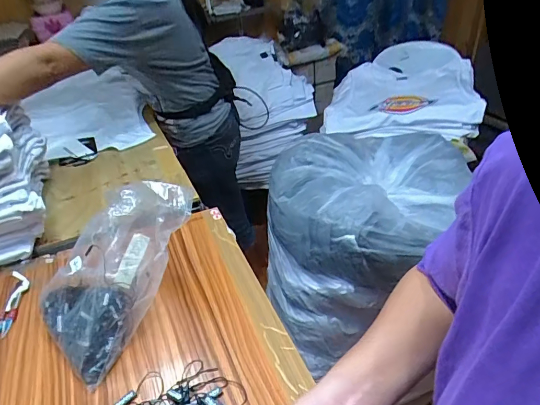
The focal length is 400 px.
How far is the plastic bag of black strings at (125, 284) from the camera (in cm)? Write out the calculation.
Endpoints: (184, 186), (70, 365)
Real span: about 27.4 cm
Span in pixels = sqrt((184 - 70)^2 + (365 - 186)^2) = 212 px
Distance from the camera = focal length * real span / span in pixels = 400 * 27.4 / 212 = 51.7 cm
